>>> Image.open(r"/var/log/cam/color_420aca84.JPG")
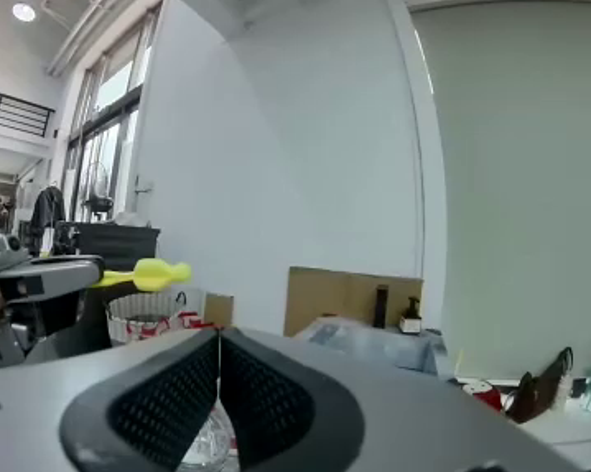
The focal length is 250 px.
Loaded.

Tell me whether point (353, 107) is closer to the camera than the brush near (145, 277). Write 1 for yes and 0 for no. 0
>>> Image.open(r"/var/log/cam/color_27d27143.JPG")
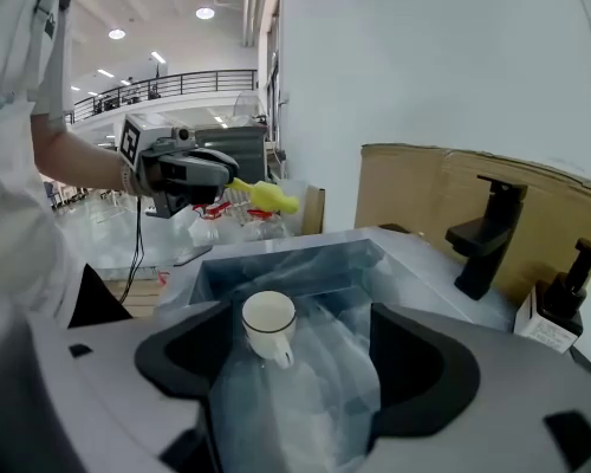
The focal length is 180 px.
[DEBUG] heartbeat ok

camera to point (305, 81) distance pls 95 cm
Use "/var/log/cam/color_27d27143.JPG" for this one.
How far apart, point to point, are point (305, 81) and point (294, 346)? 140 cm
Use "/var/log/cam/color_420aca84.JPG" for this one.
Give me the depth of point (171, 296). 132 cm
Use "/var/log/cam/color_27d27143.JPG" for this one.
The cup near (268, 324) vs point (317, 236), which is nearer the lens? the cup near (268, 324)
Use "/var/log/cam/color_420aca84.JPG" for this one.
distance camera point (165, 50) 194 cm
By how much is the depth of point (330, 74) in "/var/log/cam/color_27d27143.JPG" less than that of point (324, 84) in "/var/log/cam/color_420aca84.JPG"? 65 cm
